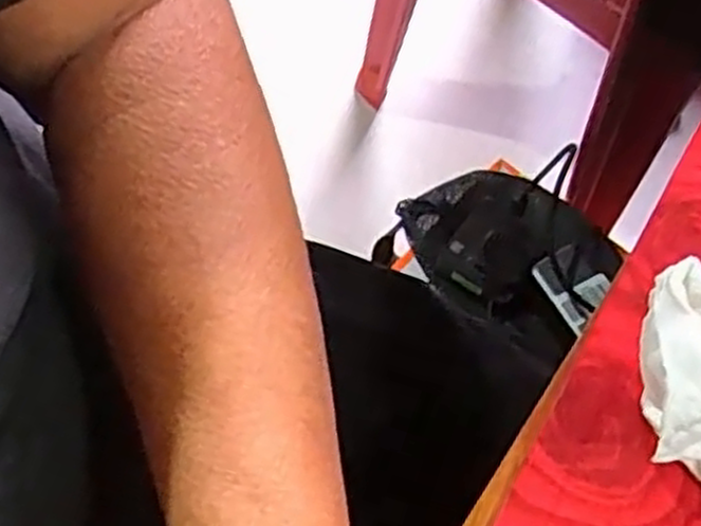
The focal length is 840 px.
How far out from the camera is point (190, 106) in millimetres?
241

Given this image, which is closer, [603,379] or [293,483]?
[293,483]

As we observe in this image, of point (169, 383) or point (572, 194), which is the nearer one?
point (169, 383)

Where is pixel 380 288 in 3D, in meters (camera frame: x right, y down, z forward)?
(0.015, 0.012, 0.403)

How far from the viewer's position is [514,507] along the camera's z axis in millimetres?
294

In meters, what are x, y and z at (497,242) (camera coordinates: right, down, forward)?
(0.125, -0.017, 0.702)

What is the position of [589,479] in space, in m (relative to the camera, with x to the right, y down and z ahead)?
(0.087, 0.079, 0.296)

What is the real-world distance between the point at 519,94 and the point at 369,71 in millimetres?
176

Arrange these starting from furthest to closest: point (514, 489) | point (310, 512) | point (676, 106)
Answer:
point (676, 106) > point (514, 489) > point (310, 512)

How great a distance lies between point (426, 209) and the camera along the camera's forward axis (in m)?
0.748

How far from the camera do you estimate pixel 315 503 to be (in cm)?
21.1

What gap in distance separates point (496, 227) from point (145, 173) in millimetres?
511

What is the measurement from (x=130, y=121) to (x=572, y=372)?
0.180 m

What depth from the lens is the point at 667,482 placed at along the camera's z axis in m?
0.294

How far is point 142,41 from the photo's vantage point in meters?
0.246

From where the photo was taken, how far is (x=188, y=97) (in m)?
0.241

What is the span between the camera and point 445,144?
3.144 ft

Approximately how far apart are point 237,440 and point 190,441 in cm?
1.4

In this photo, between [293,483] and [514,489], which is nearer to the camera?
[293,483]

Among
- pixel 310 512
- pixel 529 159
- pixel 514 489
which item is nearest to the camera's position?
pixel 310 512

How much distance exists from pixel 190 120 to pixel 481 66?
831 mm

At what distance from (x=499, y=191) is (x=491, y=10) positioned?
1.073 ft

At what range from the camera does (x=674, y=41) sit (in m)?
0.563
